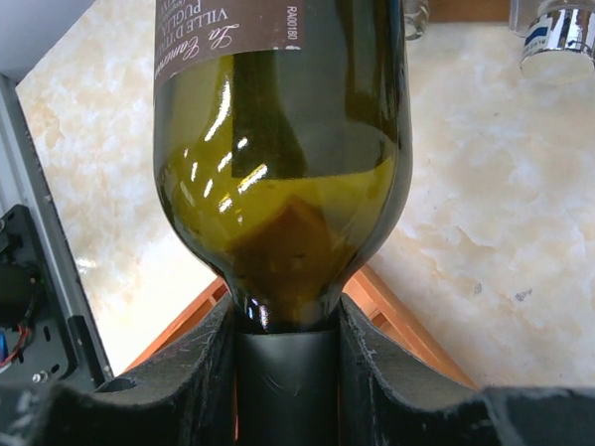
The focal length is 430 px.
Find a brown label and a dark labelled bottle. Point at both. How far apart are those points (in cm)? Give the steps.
Brown label: pixel (207, 29), depth ≈ 10.1 cm
Dark labelled bottle: pixel (282, 144), depth ≈ 9.8 cm
Offset in the image plane ≈ 3.3 cm
Depth offset = 10.1 - 9.8 = 0.3 cm
Straight-line distance = √(offset in the image plane² + depth offset²) = √(3.3² + 0.3²) = 3.3 cm
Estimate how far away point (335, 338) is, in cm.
11.5
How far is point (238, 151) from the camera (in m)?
0.10
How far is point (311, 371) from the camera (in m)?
0.11
